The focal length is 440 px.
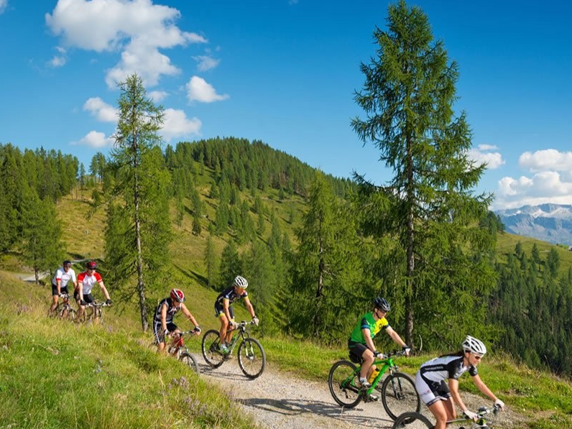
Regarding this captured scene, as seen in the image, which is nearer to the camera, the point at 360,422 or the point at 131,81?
the point at 360,422

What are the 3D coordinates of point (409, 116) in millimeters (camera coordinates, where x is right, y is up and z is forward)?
(4614, 3586, 16660)

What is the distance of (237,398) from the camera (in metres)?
10.3

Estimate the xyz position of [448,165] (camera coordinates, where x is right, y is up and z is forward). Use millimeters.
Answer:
(6233, 1830, 16943)

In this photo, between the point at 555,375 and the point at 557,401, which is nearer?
the point at 557,401

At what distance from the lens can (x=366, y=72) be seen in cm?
1777

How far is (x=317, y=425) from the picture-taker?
9.00m

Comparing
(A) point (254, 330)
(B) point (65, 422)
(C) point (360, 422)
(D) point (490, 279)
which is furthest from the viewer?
(A) point (254, 330)

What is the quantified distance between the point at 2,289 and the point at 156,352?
2144 cm

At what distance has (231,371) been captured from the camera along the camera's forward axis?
503 inches

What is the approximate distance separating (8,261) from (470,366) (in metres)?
78.4

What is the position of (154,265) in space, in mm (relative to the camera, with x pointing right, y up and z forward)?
(-8095, -3213, 27259)

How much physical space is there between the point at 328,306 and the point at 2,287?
21.1m

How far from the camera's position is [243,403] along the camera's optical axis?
1007cm

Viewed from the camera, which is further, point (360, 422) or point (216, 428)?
point (360, 422)

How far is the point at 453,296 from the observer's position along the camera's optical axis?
659 inches

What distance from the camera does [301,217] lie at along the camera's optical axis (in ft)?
93.6

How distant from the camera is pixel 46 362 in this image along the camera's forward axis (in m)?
8.11

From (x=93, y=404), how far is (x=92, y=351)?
12.4 feet

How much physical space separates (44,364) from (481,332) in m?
14.9

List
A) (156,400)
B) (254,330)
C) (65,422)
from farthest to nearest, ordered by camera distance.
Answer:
1. (254,330)
2. (156,400)
3. (65,422)

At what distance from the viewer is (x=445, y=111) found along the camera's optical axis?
671 inches

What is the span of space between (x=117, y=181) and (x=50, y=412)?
2165 cm
